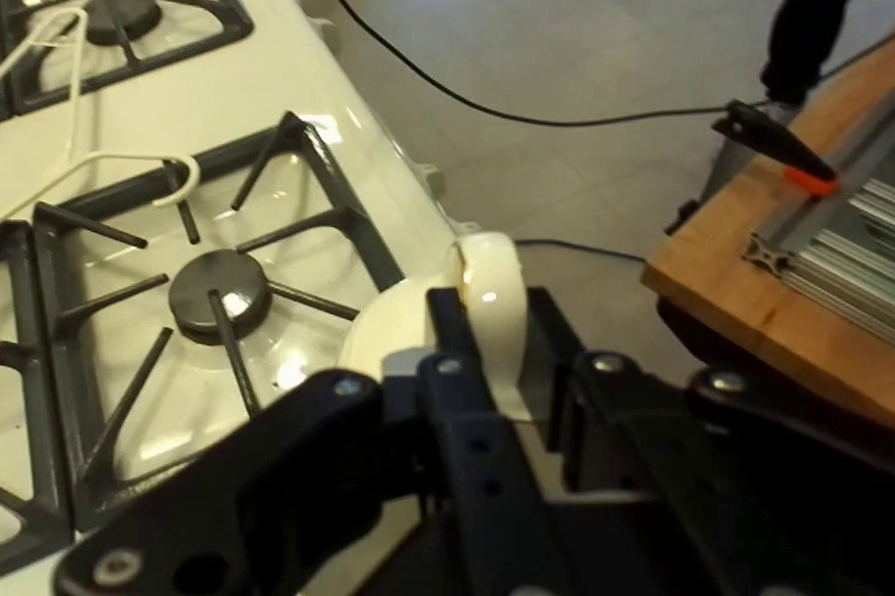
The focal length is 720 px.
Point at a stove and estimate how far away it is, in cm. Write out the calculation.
Location: (208, 294)
Endpoints: (56, 372), (355, 195)
Apparent size = sqrt((355 - 56)^2 + (372 - 195)^2) = 347 px
True size ≈ 23.8 cm
Depth = focal length * true size / apparent size = 720 * 23.8 / 347 = 49.4 cm
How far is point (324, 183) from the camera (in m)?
0.556
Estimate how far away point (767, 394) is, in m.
0.117
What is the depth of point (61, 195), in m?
0.589
